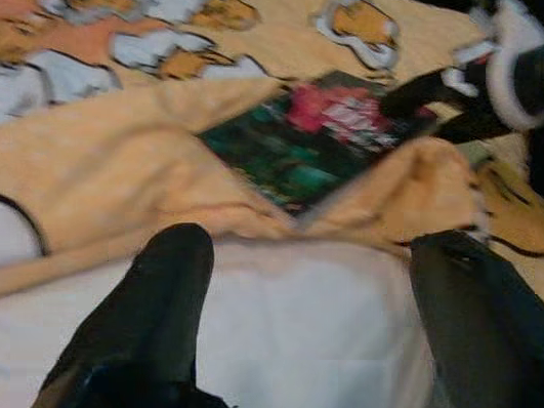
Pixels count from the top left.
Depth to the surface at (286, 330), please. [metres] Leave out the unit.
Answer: 0.297
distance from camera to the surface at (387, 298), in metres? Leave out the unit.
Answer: 0.336
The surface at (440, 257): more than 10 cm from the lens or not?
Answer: No
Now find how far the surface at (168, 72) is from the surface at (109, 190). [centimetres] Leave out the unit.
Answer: 23.9
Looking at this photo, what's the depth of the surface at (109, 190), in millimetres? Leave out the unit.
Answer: 310
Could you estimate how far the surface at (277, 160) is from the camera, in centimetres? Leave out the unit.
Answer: 36.0
